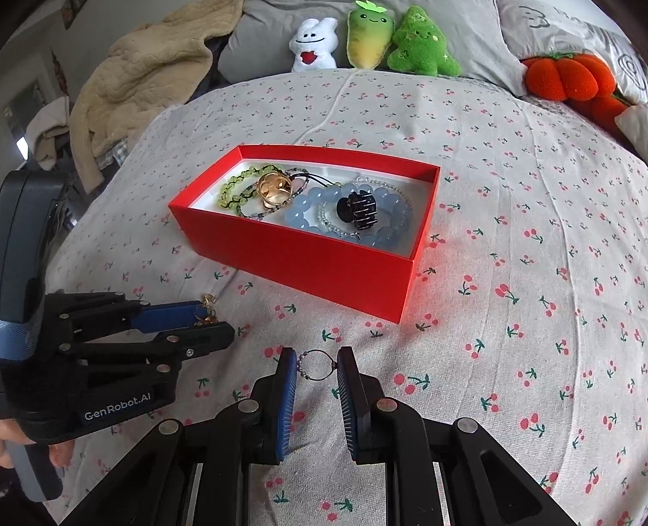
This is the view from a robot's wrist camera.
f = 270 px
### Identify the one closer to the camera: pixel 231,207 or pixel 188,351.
pixel 188,351

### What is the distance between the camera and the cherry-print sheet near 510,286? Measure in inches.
around 5.8 inches

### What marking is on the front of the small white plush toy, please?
A red heart

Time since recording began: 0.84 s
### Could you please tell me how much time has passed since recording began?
0.84 s

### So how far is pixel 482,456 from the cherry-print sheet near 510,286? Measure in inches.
around 5.3 inches

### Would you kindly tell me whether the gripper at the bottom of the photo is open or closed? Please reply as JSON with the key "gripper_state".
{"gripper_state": "open"}

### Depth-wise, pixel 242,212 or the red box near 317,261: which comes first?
the red box near 317,261

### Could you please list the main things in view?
Box of jewellery, plush toys, pillows, blanket, bed, grippers

